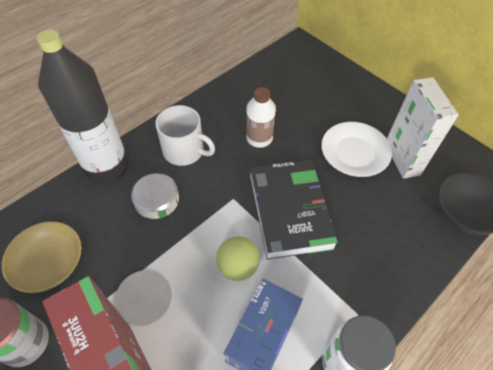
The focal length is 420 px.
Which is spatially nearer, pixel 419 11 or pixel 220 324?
pixel 220 324

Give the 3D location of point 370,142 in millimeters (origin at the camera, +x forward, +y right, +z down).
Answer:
(886, 264, -91)

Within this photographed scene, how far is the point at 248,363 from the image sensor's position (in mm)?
583

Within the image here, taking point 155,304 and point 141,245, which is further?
point 141,245

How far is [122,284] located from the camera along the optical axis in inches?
27.92

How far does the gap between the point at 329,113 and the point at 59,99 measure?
1.838 feet

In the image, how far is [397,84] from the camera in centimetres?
97.6

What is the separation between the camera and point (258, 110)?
802 mm

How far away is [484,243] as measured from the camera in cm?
172.2

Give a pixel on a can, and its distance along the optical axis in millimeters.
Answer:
(155, 196), 771 millimeters

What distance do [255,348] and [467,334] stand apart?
1.257m

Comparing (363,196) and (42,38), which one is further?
(363,196)

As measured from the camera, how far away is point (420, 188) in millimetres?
830

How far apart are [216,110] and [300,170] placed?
0.254m

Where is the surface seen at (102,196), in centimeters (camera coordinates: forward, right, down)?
(81.0, -28.0, 2.3)

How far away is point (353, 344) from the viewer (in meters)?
0.540

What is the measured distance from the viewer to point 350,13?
3.147 feet

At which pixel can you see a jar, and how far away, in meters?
(360, 345), 0.539 meters

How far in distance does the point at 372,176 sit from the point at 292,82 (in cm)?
30.6
